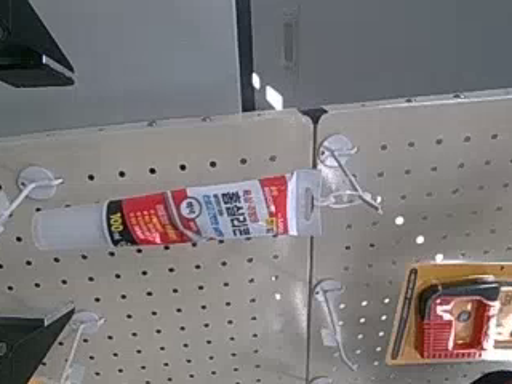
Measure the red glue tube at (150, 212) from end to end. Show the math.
Actual size ≈ 20.3 cm
Opposite edges: (33, 220), (314, 202)
Size in the image = √((314 - 33)² + (220 - 202)²) = 282 px
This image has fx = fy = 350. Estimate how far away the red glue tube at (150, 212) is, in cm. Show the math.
Distance = focal length × actual size / size in the image = 350 × 20.3 / 282 = 25.2 cm
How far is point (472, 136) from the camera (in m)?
0.35
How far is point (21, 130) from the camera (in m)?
0.33
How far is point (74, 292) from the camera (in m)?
0.38
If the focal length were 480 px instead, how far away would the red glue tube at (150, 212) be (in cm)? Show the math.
Distance = focal length × actual size / size in the image = 480 × 20.3 / 282 = 34.6 cm
